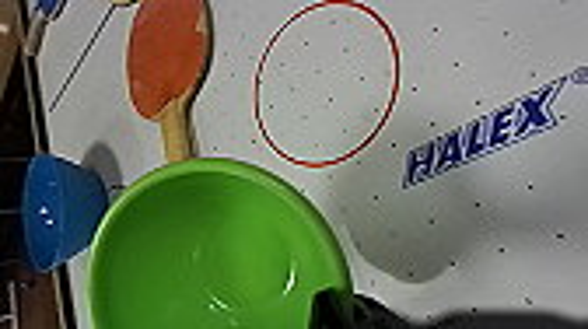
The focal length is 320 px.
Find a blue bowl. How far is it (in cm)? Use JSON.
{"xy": [54, 211], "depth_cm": 48.1}
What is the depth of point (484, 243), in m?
0.17
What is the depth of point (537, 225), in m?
0.15
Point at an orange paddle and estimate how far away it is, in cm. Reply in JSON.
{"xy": [166, 61], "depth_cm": 35.3}
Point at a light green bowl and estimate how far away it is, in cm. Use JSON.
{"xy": [211, 253], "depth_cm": 15.4}
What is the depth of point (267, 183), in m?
0.11
